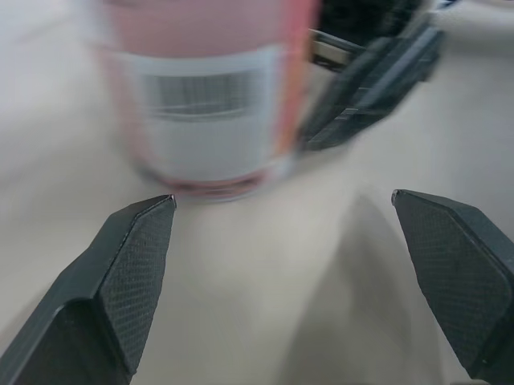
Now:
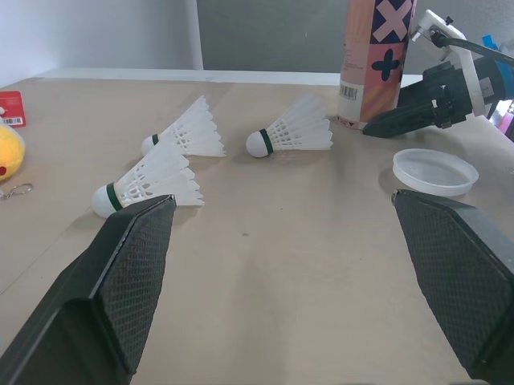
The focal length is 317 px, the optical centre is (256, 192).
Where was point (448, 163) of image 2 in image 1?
out of view
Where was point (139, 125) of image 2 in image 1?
out of view
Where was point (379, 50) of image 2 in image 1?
out of view
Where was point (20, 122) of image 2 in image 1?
out of view
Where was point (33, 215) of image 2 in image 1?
out of view
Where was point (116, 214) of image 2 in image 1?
on the gripper
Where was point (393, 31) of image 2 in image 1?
out of view
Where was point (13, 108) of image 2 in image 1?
out of view
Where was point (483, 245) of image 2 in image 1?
on the gripper
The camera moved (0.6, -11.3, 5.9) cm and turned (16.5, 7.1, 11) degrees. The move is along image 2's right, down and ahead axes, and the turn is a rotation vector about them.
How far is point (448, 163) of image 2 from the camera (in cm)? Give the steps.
Match in image 1: out of view, so can't triangulate
Depth by eye ~ 28.7 cm
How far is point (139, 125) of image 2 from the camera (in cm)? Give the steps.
Match in image 1: out of view, so can't triangulate
Depth by eye ~ 39.3 cm
